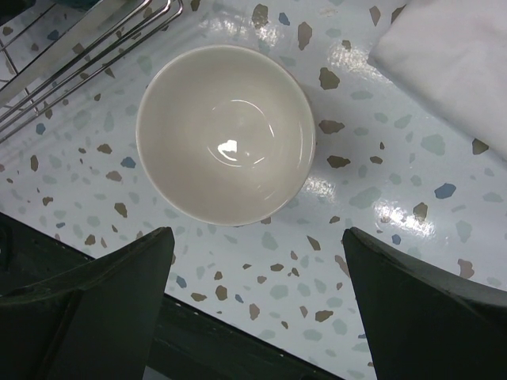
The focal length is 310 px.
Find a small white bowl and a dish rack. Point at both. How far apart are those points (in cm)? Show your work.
Small white bowl: pixel (226, 128), depth ≈ 25.6 cm
Dish rack: pixel (135, 24), depth ≈ 29.1 cm
Difference in the image plane ≈ 14.0 cm
Depth difference = 29.1 - 25.6 = 3.5 cm
Distance = √(difference in the image plane² + depth difference²) = √(14.0² + 3.5²) = 14.4 cm
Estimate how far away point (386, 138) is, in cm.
25.5
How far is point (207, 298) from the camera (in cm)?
35.2
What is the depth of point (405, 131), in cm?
25.0
